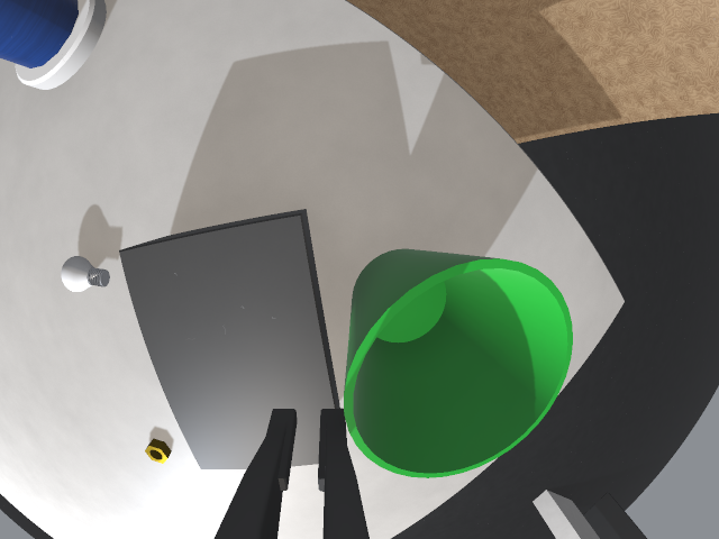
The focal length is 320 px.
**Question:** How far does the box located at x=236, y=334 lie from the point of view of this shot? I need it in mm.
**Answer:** That's 134 mm.

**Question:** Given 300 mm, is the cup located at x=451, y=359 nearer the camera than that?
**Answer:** yes

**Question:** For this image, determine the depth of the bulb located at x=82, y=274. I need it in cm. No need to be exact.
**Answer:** Close to 15 cm.

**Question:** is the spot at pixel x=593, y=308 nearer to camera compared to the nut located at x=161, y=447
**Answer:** no

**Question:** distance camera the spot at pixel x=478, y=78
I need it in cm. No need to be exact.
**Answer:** It's 57 cm away.

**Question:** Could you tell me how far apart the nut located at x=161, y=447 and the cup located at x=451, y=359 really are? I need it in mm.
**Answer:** My estimate is 234 mm.

